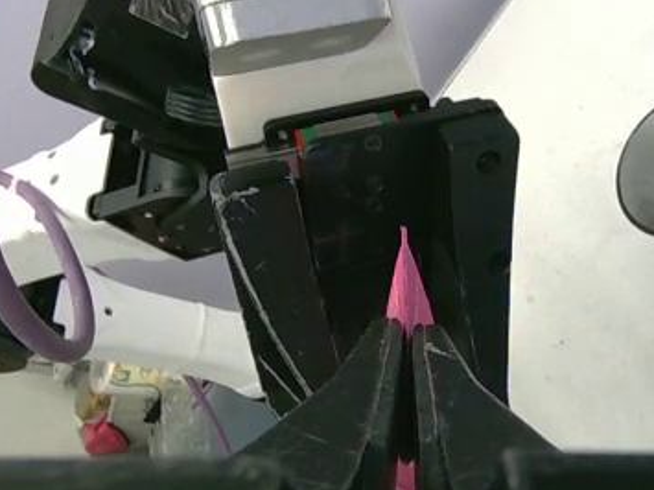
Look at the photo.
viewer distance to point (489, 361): 210 millimeters
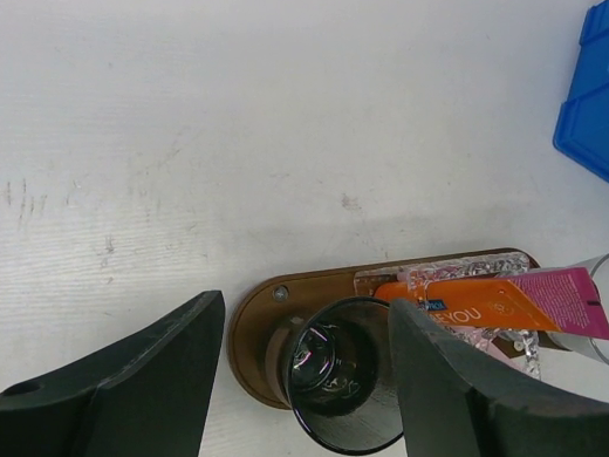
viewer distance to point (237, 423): 345 millimeters
